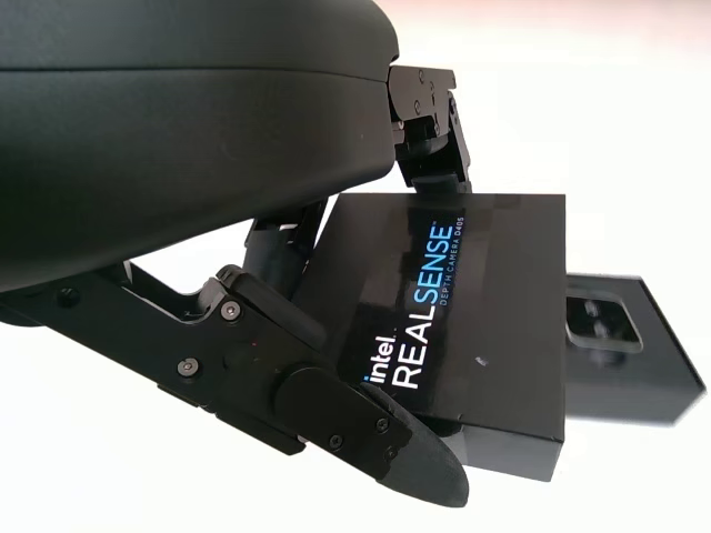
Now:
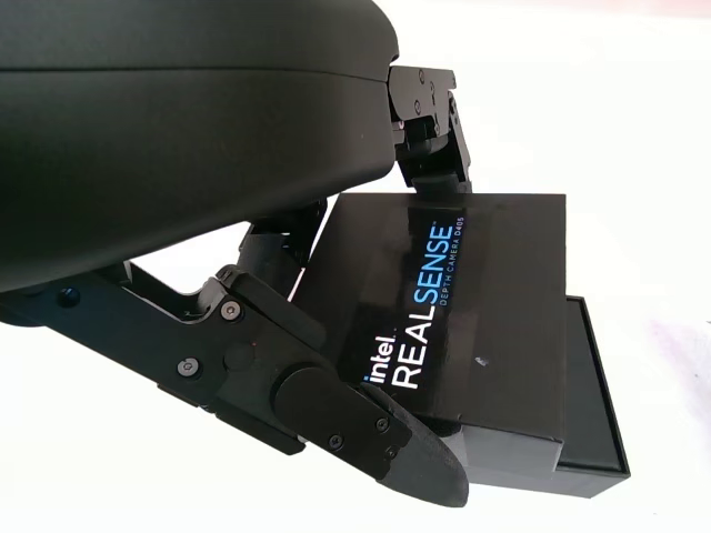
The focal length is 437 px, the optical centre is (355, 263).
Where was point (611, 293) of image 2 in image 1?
[656, 277]
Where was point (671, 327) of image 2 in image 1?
out of view
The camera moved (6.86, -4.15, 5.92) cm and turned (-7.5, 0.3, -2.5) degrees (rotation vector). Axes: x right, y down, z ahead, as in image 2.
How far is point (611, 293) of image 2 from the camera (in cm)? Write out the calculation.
In image 1: (656, 277)
Lens distortion: small
Corrected for the turn = (656, 277) rotated by (7.5, -0.3, 2.5) degrees = (654, 233)
Shift in y = 233 − 293 = -60 px
Pixels from centre = 233 − 263 = -30 px
Depth = (focal length × move down − pixels from centre × move ahead) / shift = (437 × (-4.15) − (-30) × 5.92) / (-60) = (-1813.55 − (-177.6)) / (-60) = -1635.95 / (-60) = 27.3 cm
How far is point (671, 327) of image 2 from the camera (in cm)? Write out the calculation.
In image 1: out of view, so can't triangulate
Depth ≈ 25.8 cm
